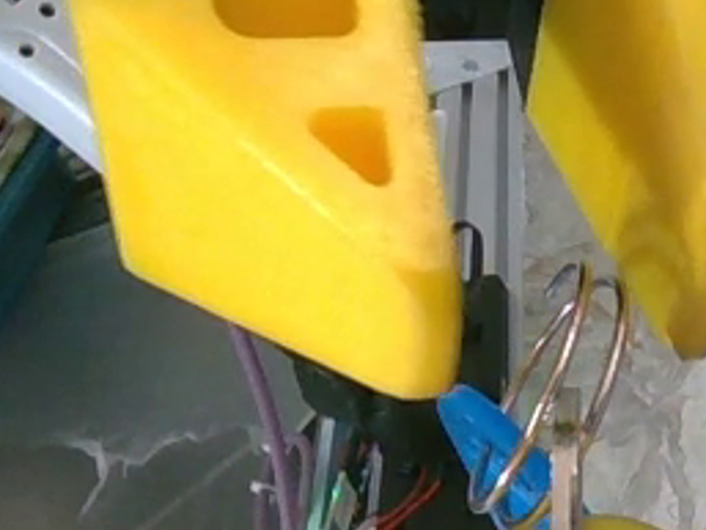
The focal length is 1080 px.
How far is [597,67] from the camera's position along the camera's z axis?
0.103 m

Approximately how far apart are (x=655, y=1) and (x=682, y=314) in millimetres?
26

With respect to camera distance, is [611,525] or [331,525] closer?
[611,525]

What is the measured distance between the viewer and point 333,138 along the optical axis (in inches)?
3.08

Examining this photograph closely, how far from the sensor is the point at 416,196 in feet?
0.247

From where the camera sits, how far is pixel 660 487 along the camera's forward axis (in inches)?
19.89

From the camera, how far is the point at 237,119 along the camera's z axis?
3.02 inches

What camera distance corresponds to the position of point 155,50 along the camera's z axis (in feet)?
0.256

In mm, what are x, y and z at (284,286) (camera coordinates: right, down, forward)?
(-5, 2, 86)

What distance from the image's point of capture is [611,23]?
0.318 ft

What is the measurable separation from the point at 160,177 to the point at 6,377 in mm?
800

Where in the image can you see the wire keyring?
(613, 339)

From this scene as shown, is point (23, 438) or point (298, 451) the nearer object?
point (298, 451)

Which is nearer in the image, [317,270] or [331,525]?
[317,270]

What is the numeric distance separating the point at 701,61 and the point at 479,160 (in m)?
0.667

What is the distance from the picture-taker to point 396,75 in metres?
0.078

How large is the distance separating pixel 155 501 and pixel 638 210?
2.047 ft

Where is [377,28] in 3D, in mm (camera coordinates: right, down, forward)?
(2, -17, 79)
